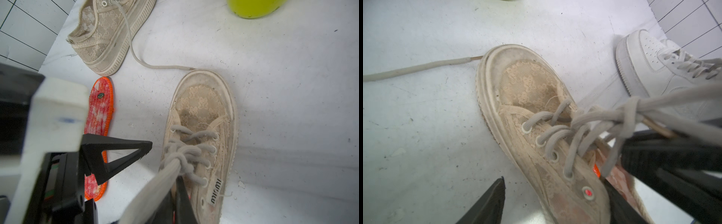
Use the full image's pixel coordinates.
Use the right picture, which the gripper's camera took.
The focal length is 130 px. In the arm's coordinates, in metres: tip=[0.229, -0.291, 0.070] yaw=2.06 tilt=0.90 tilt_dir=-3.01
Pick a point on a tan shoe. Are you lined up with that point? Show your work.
Tan shoe: at (528, 93)
Where the gripper would land if it went straight down: (547, 183)
Gap right in the picture ≈ -0.014 m
Gap up in the picture ≈ 0.076 m
Picture right, in the arm's axes = (cos(yaw), sin(yaw)) = (cos(2.06), sin(2.06)) = (-0.470, 0.883)
Picture up, in the arm's axes = (-sin(yaw), cos(yaw)) = (-0.883, -0.470)
Move = gap right × picture right + gap up × picture up = -0.014 × (-0.470, 0.883) + 0.076 × (-0.883, -0.470) = (-0.061, -0.048) m
New position = tip + move = (0.229, -0.291) + (-0.061, -0.048) = (0.168, -0.339) m
Distance to move = √((-0.061)² + (-0.048)²) = 0.078 m
Lined up (within 0.02 m)? 0.078 ≥ 0.02, so no
